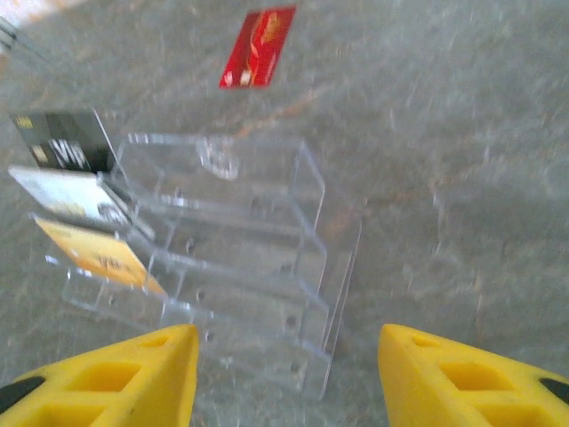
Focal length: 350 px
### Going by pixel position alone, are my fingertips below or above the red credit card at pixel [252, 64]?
The fingertips appear below the red credit card at pixel [252, 64] in the camera image.

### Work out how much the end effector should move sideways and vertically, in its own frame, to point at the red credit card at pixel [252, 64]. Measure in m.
Go 0.032 meters left and 0.055 meters up.

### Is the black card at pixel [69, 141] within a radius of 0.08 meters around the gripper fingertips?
no

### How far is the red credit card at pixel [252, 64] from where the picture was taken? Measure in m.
0.299 meters or so.

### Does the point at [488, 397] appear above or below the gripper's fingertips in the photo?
In the photo, the point at [488, 397] is below the gripper's fingertips.

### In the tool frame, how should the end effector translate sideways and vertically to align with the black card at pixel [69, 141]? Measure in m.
The gripper should go 0.126 meters left and 0.021 meters up.

